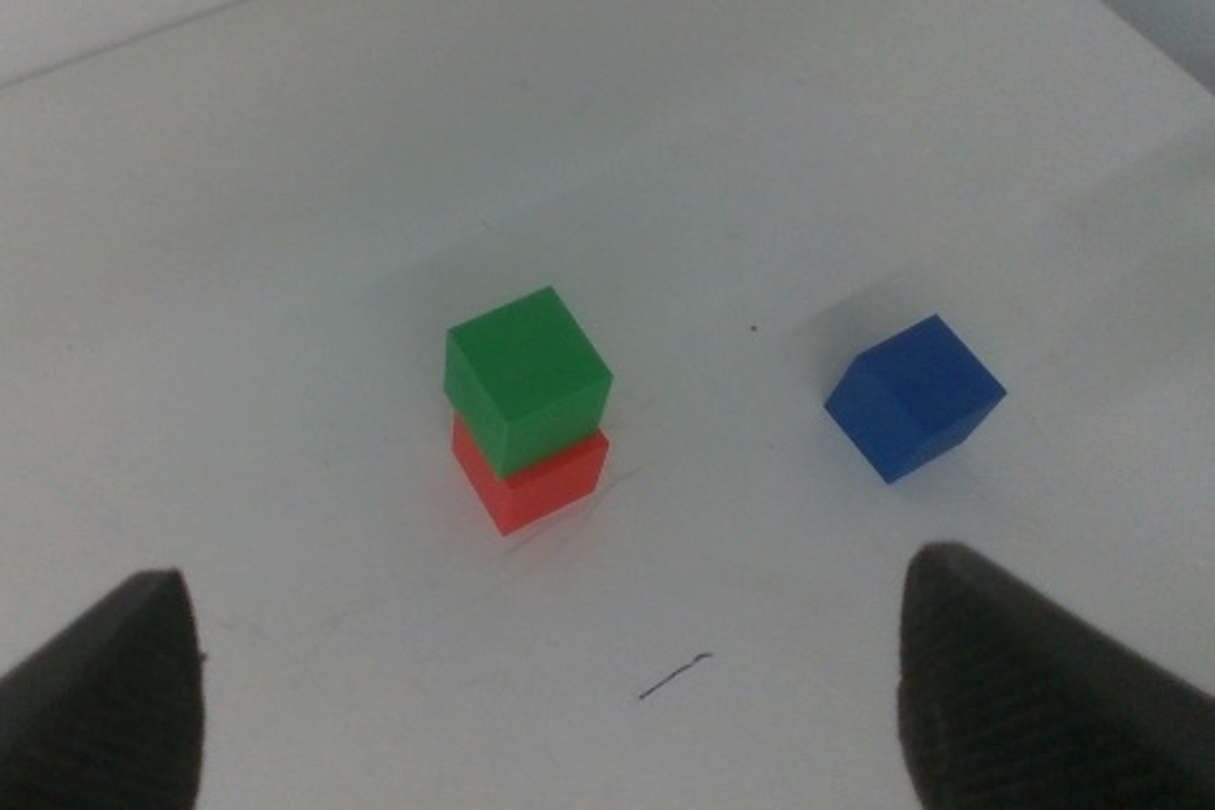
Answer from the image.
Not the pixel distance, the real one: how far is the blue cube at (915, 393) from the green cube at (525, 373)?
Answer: roughly 7.5 inches
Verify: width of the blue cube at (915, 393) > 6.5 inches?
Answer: no
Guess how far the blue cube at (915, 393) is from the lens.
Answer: roughly 20.5 inches
